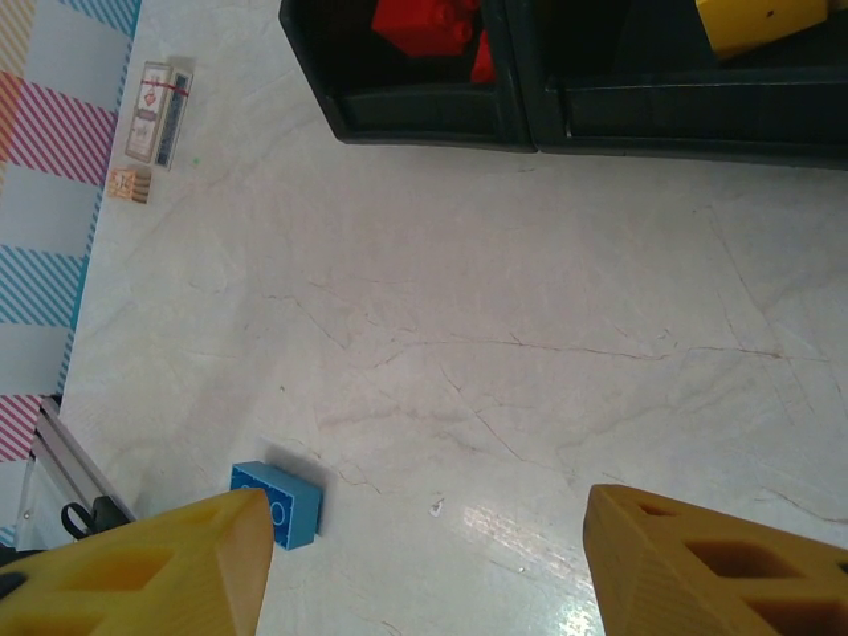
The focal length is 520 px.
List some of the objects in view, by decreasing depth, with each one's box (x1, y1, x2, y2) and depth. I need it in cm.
- small orange patterned object: [107, 168, 151, 204]; 48.4 cm
- small rectangular box: [125, 62, 193, 170]; 44.9 cm
- blue toy brick: [231, 461, 323, 550]; 28.9 cm
- black plastic bin: [280, 0, 535, 151]; 24.7 cm
- red toy brick: [470, 30, 496, 83]; 23.0 cm
- black plastic bin: [506, 0, 848, 166]; 20.7 cm

